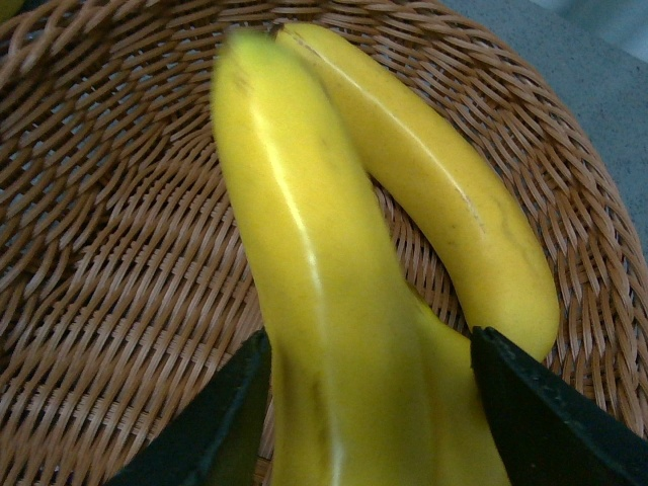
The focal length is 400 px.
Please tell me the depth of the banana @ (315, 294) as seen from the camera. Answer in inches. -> Estimated at 4.0 inches.
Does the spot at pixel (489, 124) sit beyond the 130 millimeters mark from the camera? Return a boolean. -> true
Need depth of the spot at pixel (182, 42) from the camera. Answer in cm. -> The depth is 18.1 centimeters.
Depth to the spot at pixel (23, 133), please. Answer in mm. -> 145 millimeters, roughly.
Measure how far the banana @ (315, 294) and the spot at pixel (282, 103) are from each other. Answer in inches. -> I'd say 2.2 inches.
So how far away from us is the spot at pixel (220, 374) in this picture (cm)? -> Looks like 7.9 centimeters.
